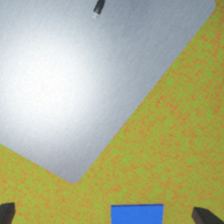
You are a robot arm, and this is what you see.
Say how far the tool tip is from the plug seen at (98, 7). I need it in centimeters.
28.1
